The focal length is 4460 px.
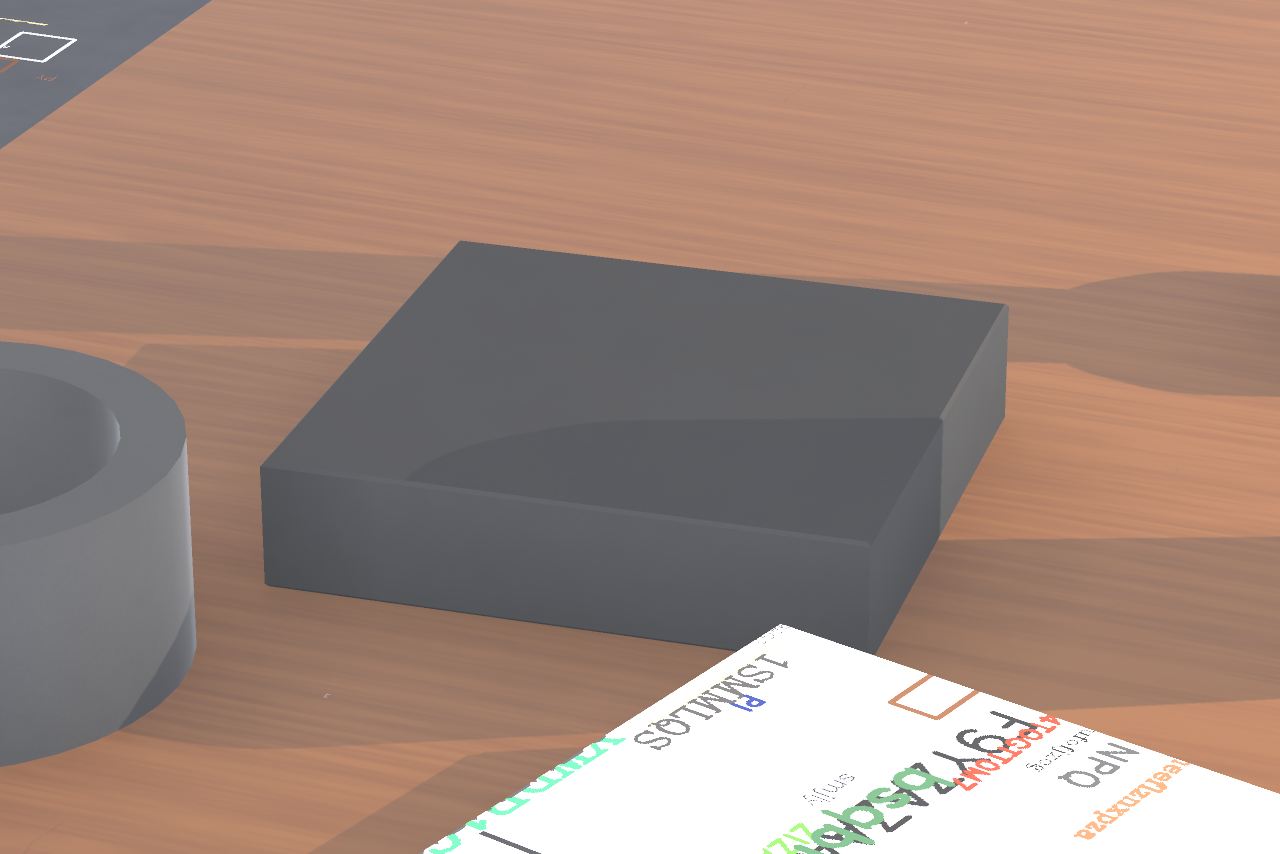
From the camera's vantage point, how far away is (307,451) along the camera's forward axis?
0.944 m

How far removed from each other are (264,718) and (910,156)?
341 mm

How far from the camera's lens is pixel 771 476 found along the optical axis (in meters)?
0.932

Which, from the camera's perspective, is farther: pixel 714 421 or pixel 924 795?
pixel 714 421

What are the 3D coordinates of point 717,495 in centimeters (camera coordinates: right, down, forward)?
(1.6, 1.4, 92.4)

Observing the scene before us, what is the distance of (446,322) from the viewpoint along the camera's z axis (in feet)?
3.298

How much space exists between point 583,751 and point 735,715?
0.104ft

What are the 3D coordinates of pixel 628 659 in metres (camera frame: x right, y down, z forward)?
(-0.002, 0.048, 0.921)

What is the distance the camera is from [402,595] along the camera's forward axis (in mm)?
942

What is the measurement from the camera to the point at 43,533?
0.866m

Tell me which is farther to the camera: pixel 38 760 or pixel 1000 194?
pixel 1000 194

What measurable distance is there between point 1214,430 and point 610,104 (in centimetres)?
25.2

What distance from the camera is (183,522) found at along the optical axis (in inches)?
35.59

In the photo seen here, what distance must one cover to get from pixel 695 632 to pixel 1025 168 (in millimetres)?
283

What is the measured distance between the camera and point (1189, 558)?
963mm

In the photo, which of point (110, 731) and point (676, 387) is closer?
point (110, 731)

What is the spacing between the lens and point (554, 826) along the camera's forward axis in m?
0.808
